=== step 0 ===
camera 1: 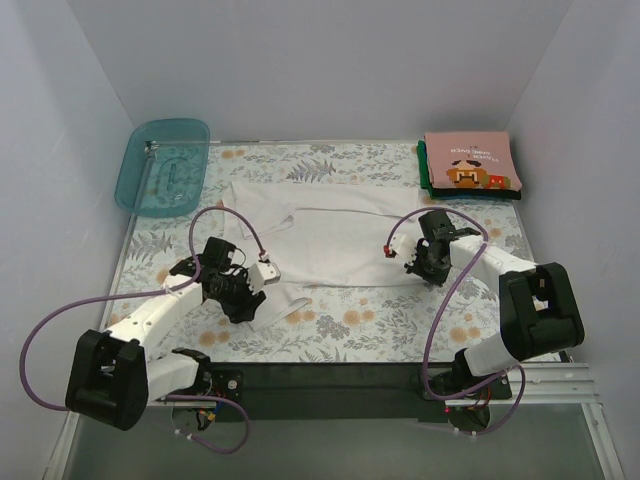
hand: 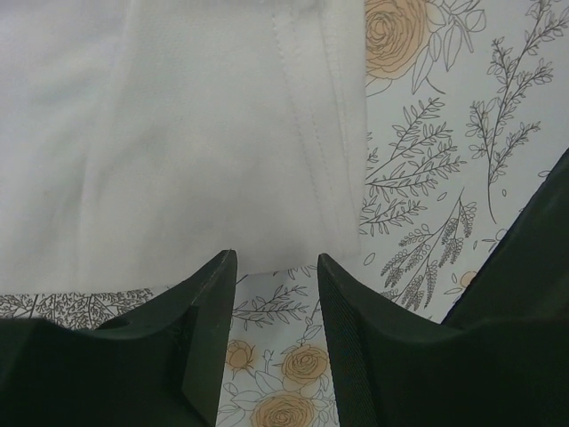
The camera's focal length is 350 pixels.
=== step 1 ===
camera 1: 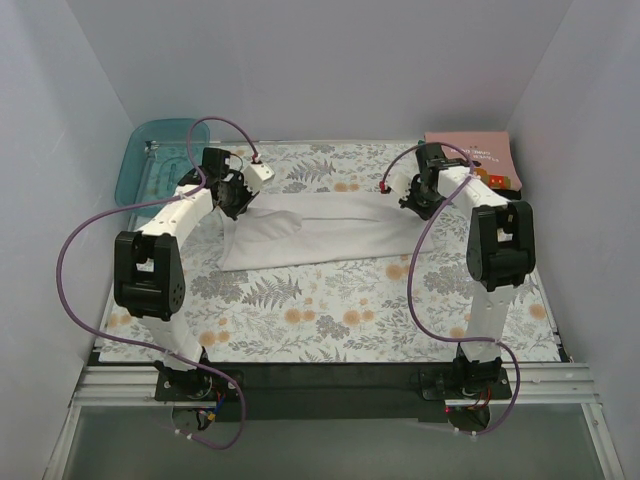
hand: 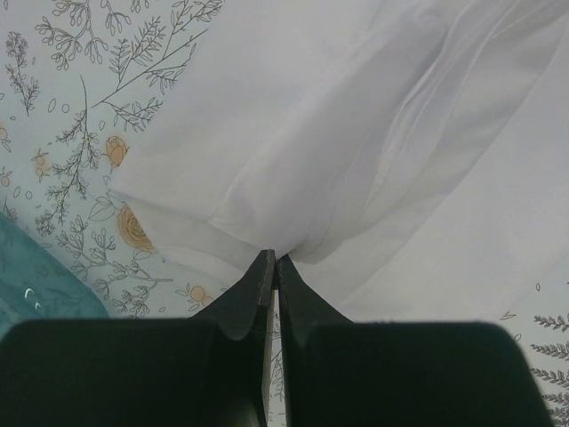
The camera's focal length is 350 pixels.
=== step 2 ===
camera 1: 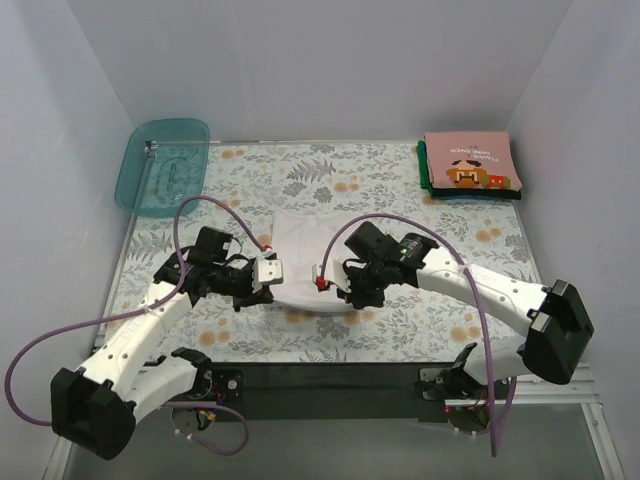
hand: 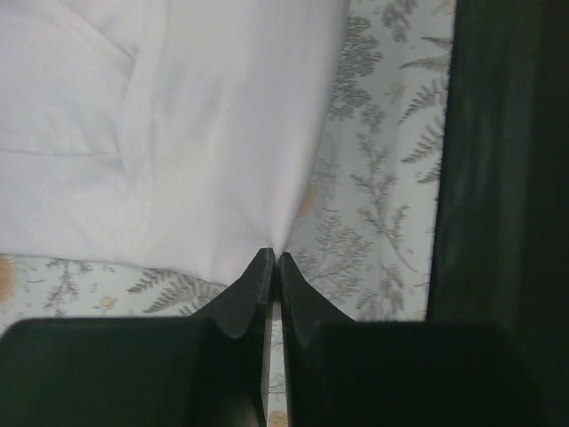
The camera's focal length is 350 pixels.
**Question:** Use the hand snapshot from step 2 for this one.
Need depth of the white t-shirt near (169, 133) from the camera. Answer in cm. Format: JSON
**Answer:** {"answer_cm": 25.5}

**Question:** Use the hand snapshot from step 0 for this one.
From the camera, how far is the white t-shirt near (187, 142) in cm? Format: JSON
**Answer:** {"answer_cm": 14.9}

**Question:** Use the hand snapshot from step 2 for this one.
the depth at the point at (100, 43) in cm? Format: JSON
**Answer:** {"answer_cm": 26.1}

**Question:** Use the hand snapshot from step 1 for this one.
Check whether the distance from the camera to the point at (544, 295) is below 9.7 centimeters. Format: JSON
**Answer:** {"answer": false}

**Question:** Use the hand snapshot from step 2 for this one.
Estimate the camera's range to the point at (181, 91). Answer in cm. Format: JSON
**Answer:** {"answer_cm": 25.4}

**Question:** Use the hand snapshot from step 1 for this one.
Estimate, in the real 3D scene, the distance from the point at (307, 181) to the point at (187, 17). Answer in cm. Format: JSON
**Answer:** {"answer_cm": 12.5}

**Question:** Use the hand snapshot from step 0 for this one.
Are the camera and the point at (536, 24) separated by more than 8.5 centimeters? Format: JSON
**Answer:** {"answer": true}

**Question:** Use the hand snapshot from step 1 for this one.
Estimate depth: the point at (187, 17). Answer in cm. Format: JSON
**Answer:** {"answer_cm": 21.2}

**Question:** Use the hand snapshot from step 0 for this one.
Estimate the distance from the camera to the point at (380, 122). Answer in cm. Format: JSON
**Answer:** {"answer_cm": 15.5}

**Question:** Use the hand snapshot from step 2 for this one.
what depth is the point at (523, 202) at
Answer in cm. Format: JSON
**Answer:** {"answer_cm": 26.0}

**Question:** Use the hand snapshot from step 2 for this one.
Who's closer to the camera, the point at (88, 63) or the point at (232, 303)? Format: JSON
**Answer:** {"answer": "point at (232, 303)"}

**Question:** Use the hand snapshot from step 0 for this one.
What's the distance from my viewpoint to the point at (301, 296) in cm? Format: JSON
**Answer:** {"answer_cm": 18.3}

